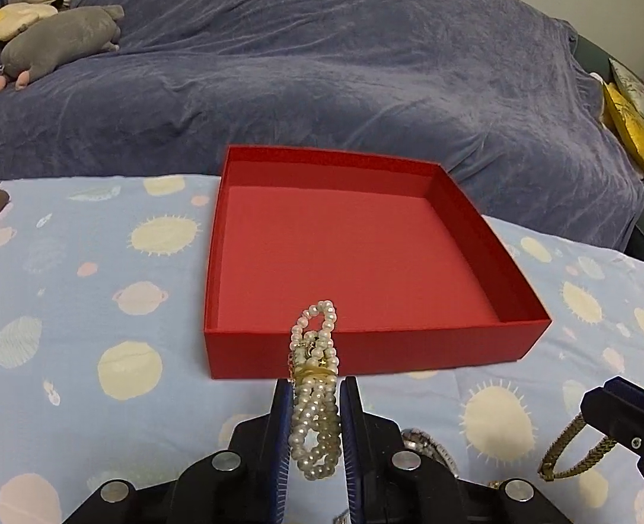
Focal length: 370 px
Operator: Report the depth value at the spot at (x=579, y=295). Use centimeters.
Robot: 35.6 cm
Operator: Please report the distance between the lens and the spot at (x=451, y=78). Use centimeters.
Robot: 100.9 cm
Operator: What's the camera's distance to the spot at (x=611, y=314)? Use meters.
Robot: 0.341 m
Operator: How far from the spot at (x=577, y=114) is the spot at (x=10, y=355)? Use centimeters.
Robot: 158.1 cm
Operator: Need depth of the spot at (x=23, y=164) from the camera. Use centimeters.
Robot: 69.8 cm
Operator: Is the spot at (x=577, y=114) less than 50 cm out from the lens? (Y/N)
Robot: N
